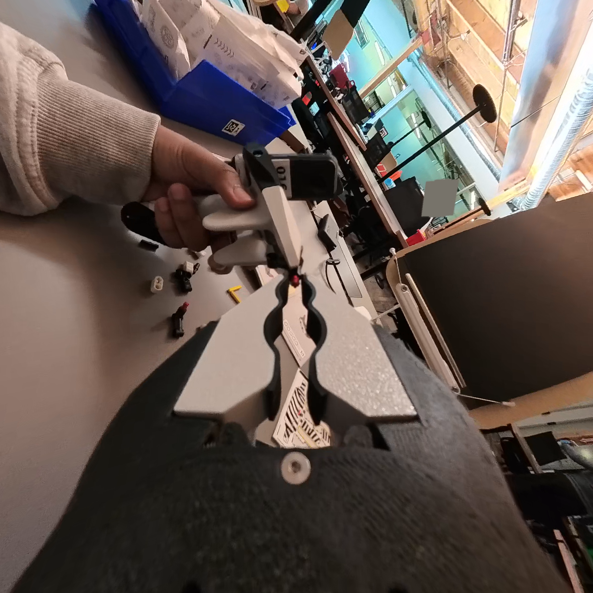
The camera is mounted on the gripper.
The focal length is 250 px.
Input: Estimate the distance between the camera and the surface at <267, 271>. Measure in meters.
Output: 0.374 m.
Input: For this image, determine the depth of the surface at <98, 382>. Measure in meters.
Output: 0.177 m.
Input: What's the camera depth reading for the surface at <550, 80> (meters)?
Output: 2.864 m.
Input: Quick one: depth of the surface at <38, 170> (meters)?
Output: 0.165 m.
Input: Is the surface at <20, 397> at a shallower depth than the surface at <137, 267>? Return a boolean.
Output: True
Input: More than 2 m between the camera and the surface at <353, 234>? Return a boolean.
Output: True
